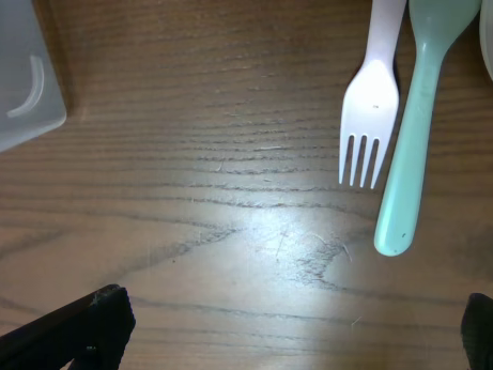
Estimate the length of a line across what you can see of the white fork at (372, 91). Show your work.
Physical size ≈ 2.3 cm
Opposite edges: (348, 89), (398, 95)
Size in pixels = √((398 − 348)² + (95 − 89)²) = 50 px
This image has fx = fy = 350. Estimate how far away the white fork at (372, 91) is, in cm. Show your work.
Distance from the camera = focal length × physical size ÷ size in pixels = 350 × 2.3 ÷ 50 = 16.1 cm
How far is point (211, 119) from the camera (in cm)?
17.8
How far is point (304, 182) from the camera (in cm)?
18.6
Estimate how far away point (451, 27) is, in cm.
14.7
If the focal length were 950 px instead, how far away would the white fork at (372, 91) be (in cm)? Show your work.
Distance from the camera = focal length × physical size ÷ size in pixels = 950 × 2.3 ÷ 50 = 43.7 cm
